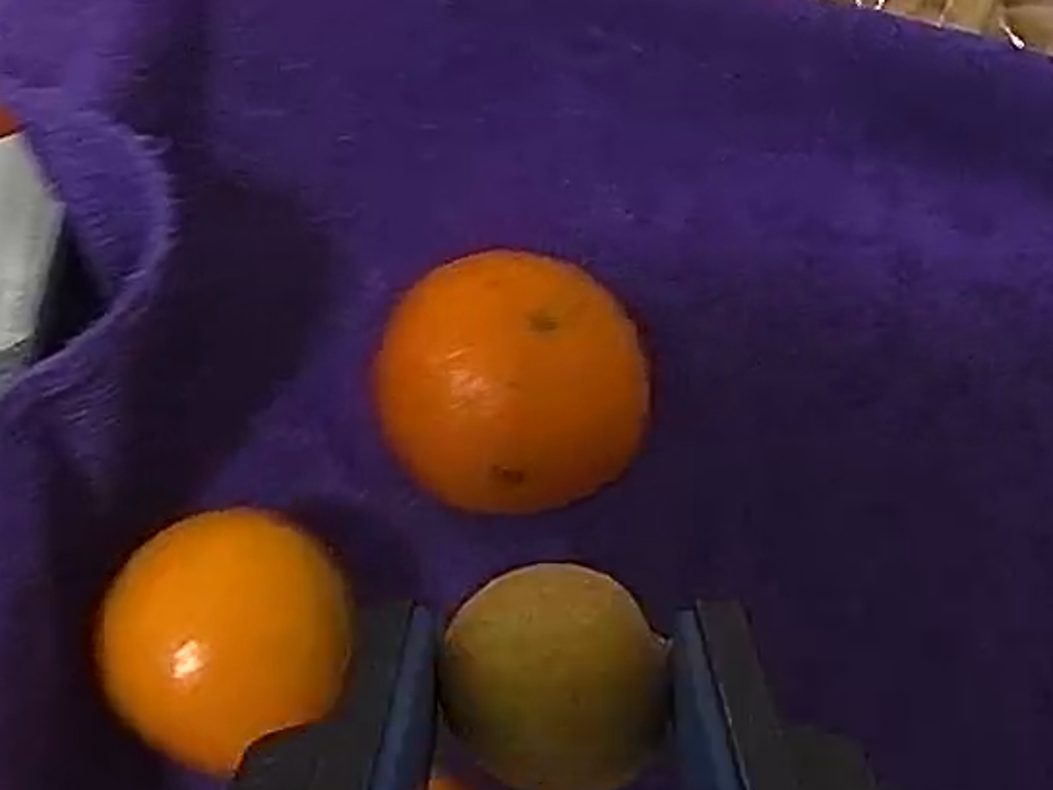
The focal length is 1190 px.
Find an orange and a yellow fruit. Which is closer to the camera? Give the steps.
Orange: pixel (510, 372), depth ~ 16.7 cm
Yellow fruit: pixel (552, 661), depth ~ 11.5 cm
Comparison: 11.5 < 16.7
Closer to the camera: yellow fruit
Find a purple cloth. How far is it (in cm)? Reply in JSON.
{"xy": [982, 320], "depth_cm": 23.4}
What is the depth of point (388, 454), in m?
0.186
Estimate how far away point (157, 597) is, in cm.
13.9
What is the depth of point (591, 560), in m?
0.185
